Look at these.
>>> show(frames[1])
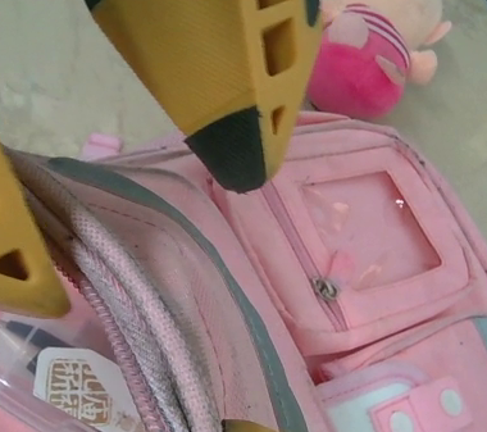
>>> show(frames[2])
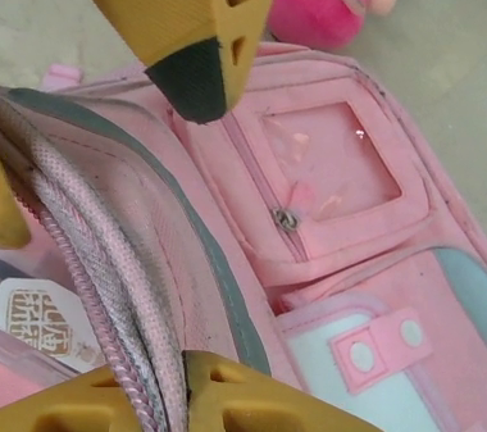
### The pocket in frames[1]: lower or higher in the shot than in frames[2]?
lower

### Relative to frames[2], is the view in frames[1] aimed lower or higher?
higher

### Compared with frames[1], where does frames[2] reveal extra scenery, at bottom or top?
bottom

